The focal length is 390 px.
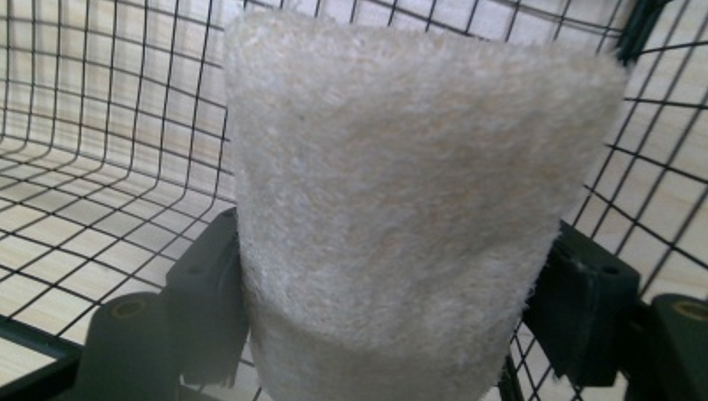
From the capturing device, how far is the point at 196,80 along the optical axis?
0.488 ft

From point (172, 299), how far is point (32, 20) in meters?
0.163

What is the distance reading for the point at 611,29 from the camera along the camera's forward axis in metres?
0.116

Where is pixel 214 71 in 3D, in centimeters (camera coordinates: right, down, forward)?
(-5.3, -4.9, 14.6)

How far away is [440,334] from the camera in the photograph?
68mm

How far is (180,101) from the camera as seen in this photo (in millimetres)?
153

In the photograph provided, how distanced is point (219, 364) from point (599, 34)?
0.137m

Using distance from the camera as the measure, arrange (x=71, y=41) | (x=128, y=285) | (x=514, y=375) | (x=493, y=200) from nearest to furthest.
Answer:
(x=493, y=200) < (x=514, y=375) < (x=71, y=41) < (x=128, y=285)

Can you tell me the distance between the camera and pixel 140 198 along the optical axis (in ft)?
0.508

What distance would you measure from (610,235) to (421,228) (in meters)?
0.112

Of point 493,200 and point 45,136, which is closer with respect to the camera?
point 493,200

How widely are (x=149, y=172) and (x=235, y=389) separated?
11.4 centimetres

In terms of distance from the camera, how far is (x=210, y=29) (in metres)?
0.141

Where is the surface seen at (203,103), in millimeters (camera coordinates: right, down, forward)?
(-59, -38, 151)

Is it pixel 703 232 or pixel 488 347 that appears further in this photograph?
pixel 703 232

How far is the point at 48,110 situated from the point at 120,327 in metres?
0.158

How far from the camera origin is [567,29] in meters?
0.118

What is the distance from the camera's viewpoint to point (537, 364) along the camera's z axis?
154mm

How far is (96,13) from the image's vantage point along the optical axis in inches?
5.86

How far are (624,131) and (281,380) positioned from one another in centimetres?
12.2

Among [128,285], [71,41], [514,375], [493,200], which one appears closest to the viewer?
[493,200]

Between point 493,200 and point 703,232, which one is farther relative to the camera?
point 703,232

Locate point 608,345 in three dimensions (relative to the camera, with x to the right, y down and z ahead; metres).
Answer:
(0.046, 0.026, 0.070)
